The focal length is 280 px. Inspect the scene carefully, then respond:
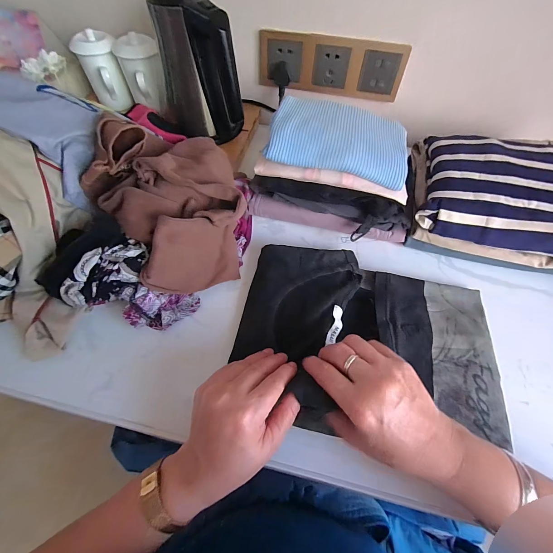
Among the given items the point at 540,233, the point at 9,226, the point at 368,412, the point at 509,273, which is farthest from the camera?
the point at 509,273

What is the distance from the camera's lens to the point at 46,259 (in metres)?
0.35

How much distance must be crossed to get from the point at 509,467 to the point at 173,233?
0.38m

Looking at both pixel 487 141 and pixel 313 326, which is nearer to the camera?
pixel 313 326

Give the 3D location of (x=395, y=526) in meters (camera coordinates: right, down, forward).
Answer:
(0.150, 0.317, 0.356)

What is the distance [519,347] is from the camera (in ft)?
1.18

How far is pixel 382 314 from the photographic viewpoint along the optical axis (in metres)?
0.35

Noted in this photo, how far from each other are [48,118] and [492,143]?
63.5 centimetres

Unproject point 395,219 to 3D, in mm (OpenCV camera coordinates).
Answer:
(168, -81, 399)

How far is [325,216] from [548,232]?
28.8cm

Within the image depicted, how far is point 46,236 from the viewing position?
0.35 m

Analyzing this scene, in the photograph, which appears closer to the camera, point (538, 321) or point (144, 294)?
point (144, 294)

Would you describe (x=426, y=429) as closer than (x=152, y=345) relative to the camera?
Yes

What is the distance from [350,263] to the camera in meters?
0.40

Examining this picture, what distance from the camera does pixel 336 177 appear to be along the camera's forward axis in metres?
0.38

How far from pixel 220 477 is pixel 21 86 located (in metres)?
0.53

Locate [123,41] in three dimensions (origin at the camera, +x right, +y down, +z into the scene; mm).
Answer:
(-276, -425, 508)

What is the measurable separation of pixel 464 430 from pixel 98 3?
845 millimetres

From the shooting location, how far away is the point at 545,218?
1.196ft

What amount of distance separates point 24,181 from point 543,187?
0.66 m

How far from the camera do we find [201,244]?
36.6cm

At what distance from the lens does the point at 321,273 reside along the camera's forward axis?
0.38m

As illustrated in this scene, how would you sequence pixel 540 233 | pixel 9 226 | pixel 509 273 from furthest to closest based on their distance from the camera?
pixel 509 273
pixel 540 233
pixel 9 226
